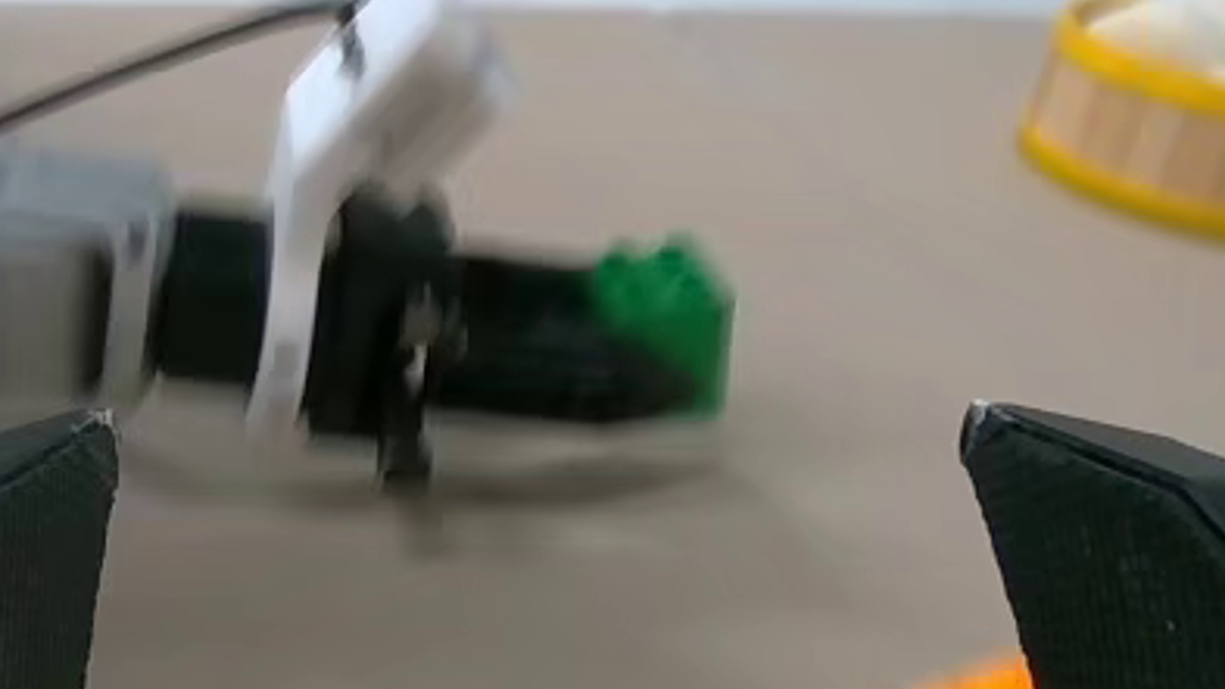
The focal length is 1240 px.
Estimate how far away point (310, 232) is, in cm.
28.1
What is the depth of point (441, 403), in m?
0.314
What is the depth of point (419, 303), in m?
0.295
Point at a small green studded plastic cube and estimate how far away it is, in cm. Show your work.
Position in the image: (662, 297)
Edges: (617, 250), (727, 361)
Size in pixels = √((727 − 617)² + (361 − 250)²) = 156 px
Physical size ≈ 4.2 cm
Depth = focal length × physical size / size in pixels = 1240 × 4.2 / 156 = 33.4 cm
